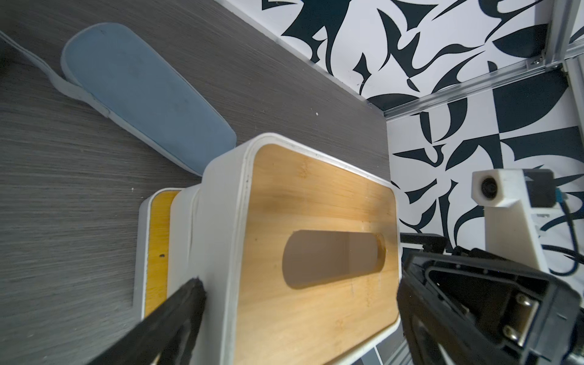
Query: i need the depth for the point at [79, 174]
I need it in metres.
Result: 0.204 metres
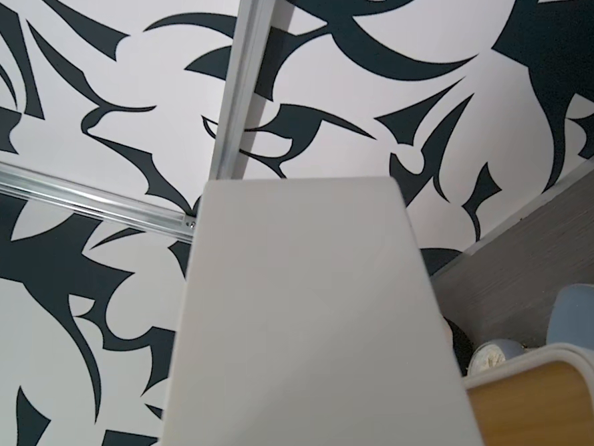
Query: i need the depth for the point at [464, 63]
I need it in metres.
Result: 0.443 metres
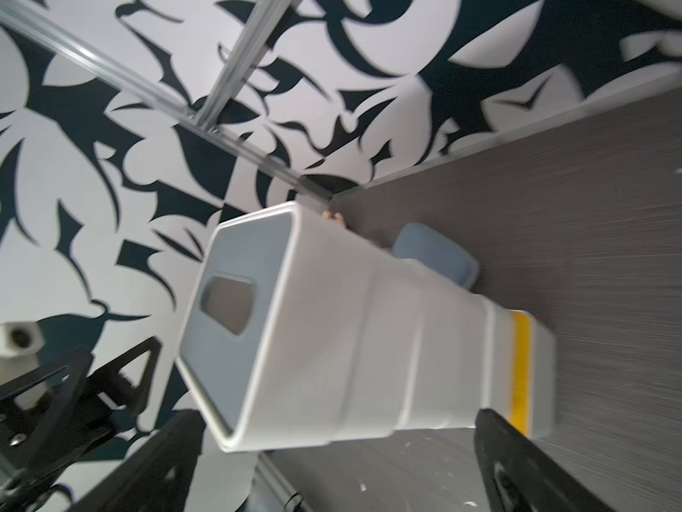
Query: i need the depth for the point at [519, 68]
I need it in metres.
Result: 0.418 metres
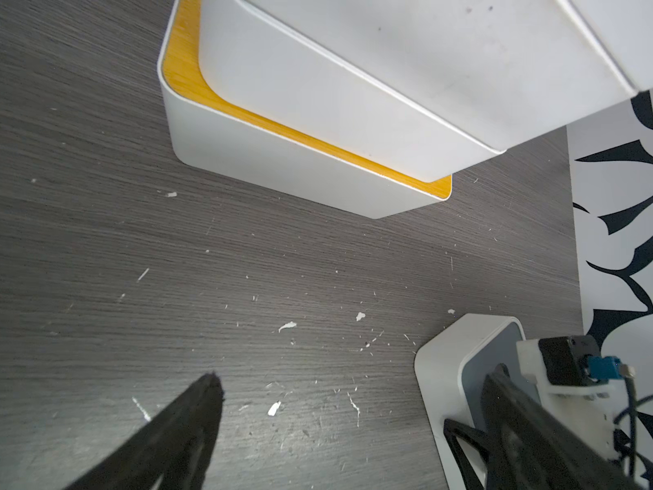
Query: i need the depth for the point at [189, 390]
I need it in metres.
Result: 0.087 metres
